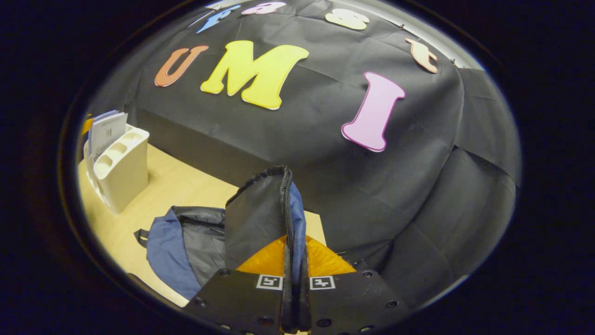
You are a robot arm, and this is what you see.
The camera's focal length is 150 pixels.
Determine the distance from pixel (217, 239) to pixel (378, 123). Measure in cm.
~59.6 cm.

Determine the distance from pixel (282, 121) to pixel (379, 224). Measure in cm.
~58.5 cm.

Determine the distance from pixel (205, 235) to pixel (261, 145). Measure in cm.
~35.2 cm.

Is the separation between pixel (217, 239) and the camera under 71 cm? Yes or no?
Yes.

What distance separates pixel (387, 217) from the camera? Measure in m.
~0.539 m.

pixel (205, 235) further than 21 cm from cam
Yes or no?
Yes.

